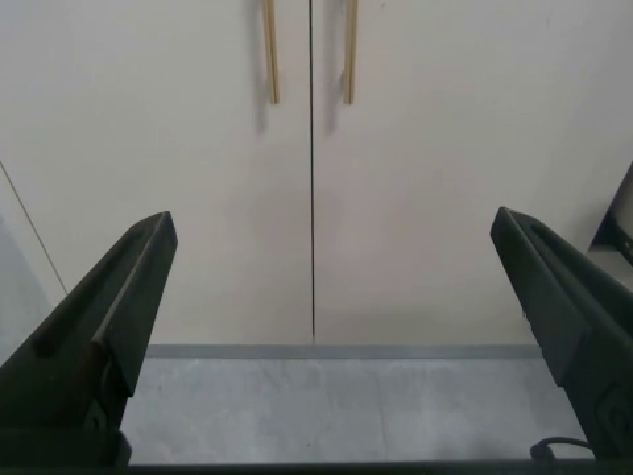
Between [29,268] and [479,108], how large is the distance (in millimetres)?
664

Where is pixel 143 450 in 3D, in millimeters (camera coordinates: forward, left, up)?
(718, 298, -366)

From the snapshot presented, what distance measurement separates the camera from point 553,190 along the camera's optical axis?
56.5 centimetres

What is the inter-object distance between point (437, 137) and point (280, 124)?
0.188 m

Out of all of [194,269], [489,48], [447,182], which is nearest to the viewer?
[489,48]

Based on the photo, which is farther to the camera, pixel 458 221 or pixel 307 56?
pixel 458 221

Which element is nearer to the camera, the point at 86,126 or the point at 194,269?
the point at 86,126

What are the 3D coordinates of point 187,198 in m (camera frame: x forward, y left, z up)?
(0.571, 0.172, 0.052)

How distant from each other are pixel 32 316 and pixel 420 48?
0.659 m

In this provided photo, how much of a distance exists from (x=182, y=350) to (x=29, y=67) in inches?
21.77

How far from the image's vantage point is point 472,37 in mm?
449

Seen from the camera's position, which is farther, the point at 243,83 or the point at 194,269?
the point at 194,269

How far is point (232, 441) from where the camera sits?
733mm

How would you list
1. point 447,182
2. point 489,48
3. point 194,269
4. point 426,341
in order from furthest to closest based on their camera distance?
1. point 426,341
2. point 194,269
3. point 447,182
4. point 489,48

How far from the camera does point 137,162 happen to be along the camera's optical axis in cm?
53.7

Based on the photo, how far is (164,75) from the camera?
0.470m

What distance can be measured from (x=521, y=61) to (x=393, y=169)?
180 mm

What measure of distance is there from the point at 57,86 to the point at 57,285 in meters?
0.333

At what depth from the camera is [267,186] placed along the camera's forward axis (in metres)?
0.560

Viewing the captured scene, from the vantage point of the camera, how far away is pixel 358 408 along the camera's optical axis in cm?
77.7

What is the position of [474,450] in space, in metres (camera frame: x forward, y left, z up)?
(0.728, -0.268, -0.363)

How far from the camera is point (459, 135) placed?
0.517 meters

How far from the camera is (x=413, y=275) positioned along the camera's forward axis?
65.8 centimetres
